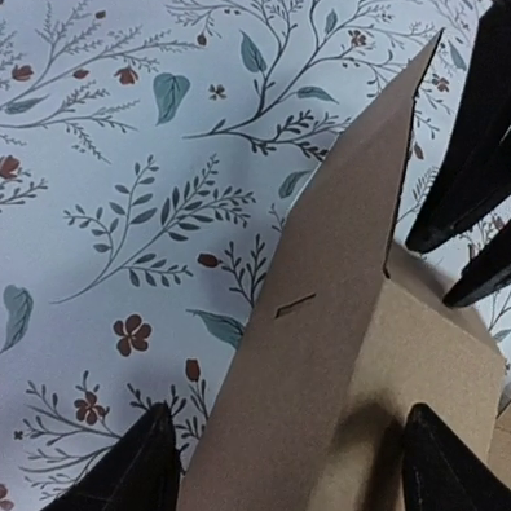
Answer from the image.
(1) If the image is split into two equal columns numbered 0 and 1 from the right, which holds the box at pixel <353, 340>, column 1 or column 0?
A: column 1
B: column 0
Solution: B: column 0
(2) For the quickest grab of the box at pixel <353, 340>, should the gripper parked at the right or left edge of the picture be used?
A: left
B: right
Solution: B: right
